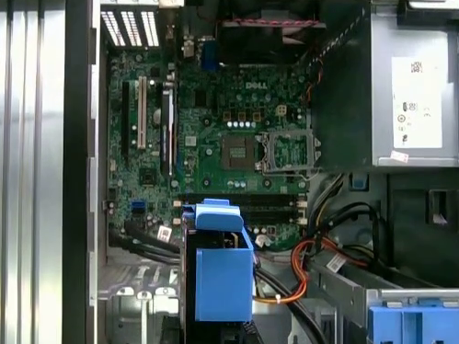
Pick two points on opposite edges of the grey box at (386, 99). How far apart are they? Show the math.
Actual size ≈ 14.0 cm
Endpoints: (384, 6), (389, 167)
Size in pixels = √((389 - 384)² + (167 - 6)²) = 161 px
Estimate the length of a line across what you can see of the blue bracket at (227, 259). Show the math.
Actual size ≈ 2.0 cm
Endpoints: (196, 262), (253, 258)
Size in pixels = √((253 - 196)² + (262 - 258)²) = 57 px
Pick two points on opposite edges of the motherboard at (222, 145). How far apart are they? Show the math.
Actual size ≈ 24.5 cm
Endpoints: (110, 142), (314, 148)
Size in pixels = √((314 - 110)² + (148 - 142)²) = 204 px
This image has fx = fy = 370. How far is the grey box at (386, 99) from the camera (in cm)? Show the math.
Depth = focal length · actual size / size in pixels = 370 · 14.0 / 161 = 32.2 cm
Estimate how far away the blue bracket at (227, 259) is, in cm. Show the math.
Depth = focal length · actual size / size in pixels = 370 · 2.0 / 57 = 13.0 cm
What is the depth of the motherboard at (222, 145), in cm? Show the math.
Depth = focal length · actual size / size in pixels = 370 · 24.5 / 204 = 44.4 cm
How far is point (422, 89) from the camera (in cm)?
31.1
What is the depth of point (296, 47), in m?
0.358
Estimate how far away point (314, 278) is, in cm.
41.5
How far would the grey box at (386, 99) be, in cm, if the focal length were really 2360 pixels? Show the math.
Depth = focal length · actual size / size in pixels = 2360 · 14.0 / 161 = 205.2 cm
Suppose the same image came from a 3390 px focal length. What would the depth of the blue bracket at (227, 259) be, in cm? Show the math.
Depth = focal length · actual size / size in pixels = 3390 · 2.0 / 57 = 118.9 cm
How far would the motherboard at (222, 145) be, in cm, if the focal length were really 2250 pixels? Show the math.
Depth = focal length · actual size / size in pixels = 2250 · 24.5 / 204 = 270.2 cm
